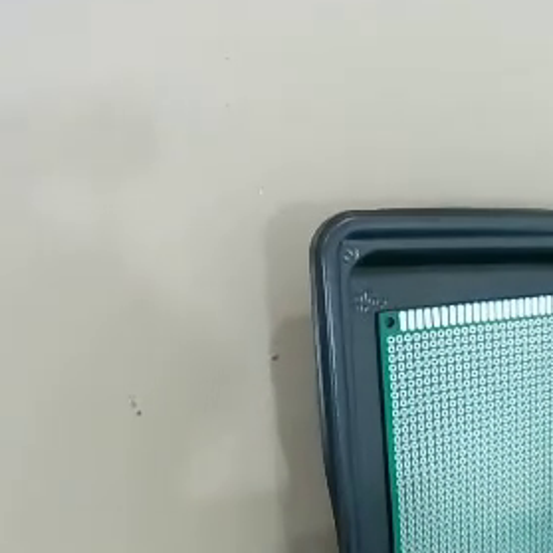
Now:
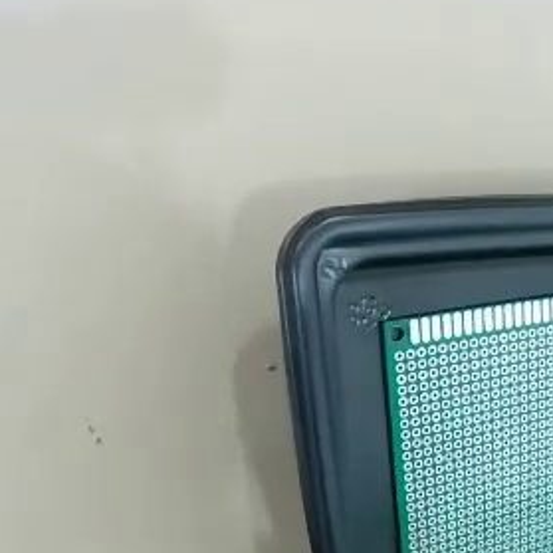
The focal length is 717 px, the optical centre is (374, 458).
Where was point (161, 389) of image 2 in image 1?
[194, 369]
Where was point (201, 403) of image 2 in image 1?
[226, 381]
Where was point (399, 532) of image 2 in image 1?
[390, 500]
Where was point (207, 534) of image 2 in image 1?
[229, 494]
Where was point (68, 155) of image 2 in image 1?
[124, 178]
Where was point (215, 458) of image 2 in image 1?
[236, 429]
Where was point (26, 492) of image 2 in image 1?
[79, 454]
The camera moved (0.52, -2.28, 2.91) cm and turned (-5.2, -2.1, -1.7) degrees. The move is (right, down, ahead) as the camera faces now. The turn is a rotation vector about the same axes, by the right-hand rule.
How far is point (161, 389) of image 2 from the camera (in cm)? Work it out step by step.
Same point in image 1: (194, 369)
Lens distortion: too large to triangulate
Depth ~ 12.8 cm
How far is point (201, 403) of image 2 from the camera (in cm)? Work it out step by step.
Same point in image 1: (226, 381)
Lens distortion: small
Corrected for the turn = (226, 381) rotated by (5.2, 2.1, 1.7) degrees = (255, 311)
Parallax in y = 311 - 403 = -92 px
Pixels from centre = 311 - 458 = -147 px
Depth = (focal length * move down - pixels from centre * move ahead) / parallax = (717 * (-2.28) - (-147) * 2.91) / (-92) = (-1634.76 - (-427.77)) / (-92) = -1206.99 / (-92) = 13.1 cm
